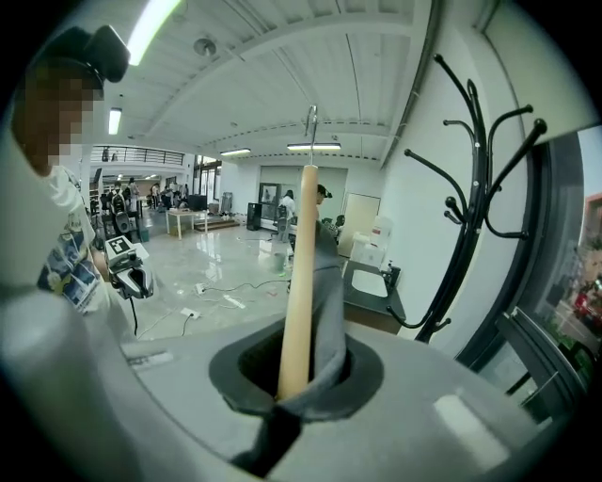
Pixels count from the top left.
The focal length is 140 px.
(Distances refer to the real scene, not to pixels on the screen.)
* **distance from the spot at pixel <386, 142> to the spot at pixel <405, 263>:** 10 ft
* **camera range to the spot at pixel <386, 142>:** 8 ft
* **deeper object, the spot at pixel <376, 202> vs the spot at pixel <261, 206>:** the spot at pixel <261, 206>
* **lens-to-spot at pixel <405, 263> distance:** 3 ft
